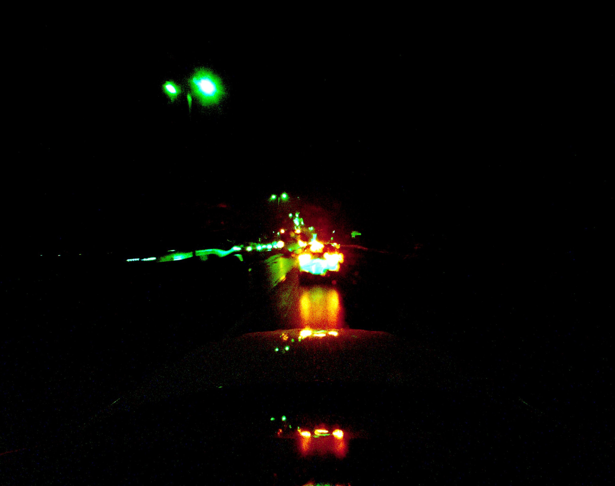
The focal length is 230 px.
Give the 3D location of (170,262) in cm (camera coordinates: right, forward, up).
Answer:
(-623, 1012, -92)

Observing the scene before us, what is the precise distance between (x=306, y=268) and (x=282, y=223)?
3448 centimetres

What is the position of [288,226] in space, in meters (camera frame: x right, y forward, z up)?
(-4.30, 43.32, 2.78)

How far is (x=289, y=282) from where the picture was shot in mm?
8972

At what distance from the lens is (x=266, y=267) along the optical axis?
14.6 m

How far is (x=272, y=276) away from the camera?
34.9 ft

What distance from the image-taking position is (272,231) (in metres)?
42.6

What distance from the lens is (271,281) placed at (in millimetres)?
9022

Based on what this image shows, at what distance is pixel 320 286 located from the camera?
8.23m

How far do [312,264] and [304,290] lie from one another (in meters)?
1.90

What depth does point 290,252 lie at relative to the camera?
27.6 m

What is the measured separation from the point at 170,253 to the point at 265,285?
16.5 meters

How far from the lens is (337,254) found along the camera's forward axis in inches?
387

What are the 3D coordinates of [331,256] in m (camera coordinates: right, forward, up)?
(0.78, 9.21, -0.58)

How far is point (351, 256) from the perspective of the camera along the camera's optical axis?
39.8 metres
